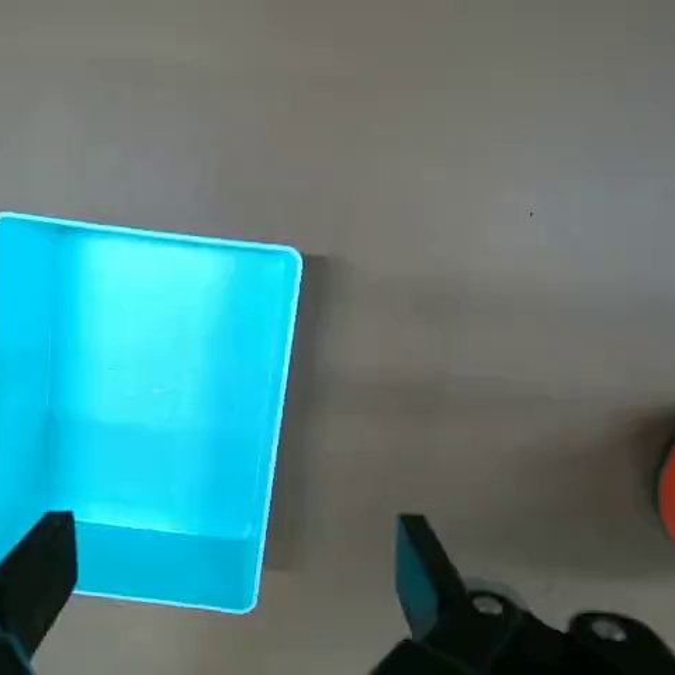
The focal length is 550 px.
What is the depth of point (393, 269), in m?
0.514
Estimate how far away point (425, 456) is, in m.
0.552
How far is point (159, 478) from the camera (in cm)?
56.0
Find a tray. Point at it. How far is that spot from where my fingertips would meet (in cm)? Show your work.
Where the fingertips would meet: pixel (239, 522), depth ≈ 15.6 cm
Tray: pixel (141, 380), depth ≈ 53.9 cm
Forward = object depth - fingertip depth = 53.9 - 15.6 = 38.3 cm
Right of the fingertips ≈ -11.7 cm
Down from the fingertips ≈ -1.6 cm
Total distance = √(forward² + right² + down²) = √(38.3² + (-11.7)² + (-1.6)²) = 40.1 cm
